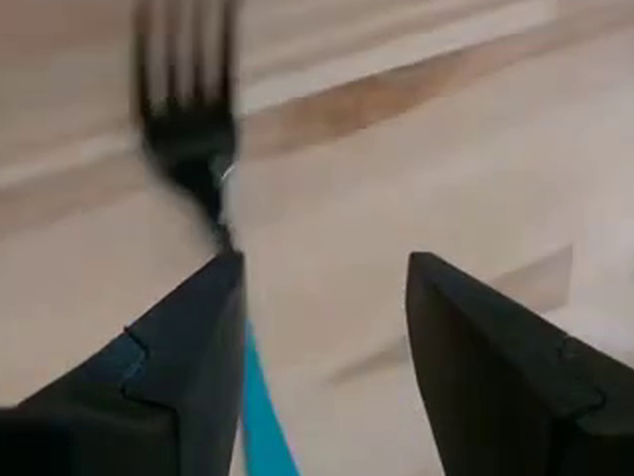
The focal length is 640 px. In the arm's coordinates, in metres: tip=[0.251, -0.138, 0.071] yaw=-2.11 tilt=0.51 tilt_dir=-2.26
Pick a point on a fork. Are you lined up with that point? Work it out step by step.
Fork: pixel (193, 90)
Where the gripper would land: (176, 144)
Offset right in the image ~ 0.006 m
Offset up in the image ~ 0.014 m
Image right, in the arm's axes = (cos(yaw), sin(yaw)) = (cos(-2.11), sin(-2.11)) = (-0.513, -0.858)
Image up, in the arm's axes = (-sin(yaw), cos(yaw)) = (0.858, -0.513)
Move = offset right * image right + offset up * image up = 0.006 * (-0.513, -0.858) + 0.014 * (0.858, -0.513) = (0.009, -0.012) m
Target = tip + move = (0.251, -0.138) + (0.009, -0.012) = (0.260, -0.150) m
Length of the move = sqrt(0.009**2 + (-0.012)**2) = 0.015 m
Lined up (within 0.02 m)? 0.015 < 0.02, so yes
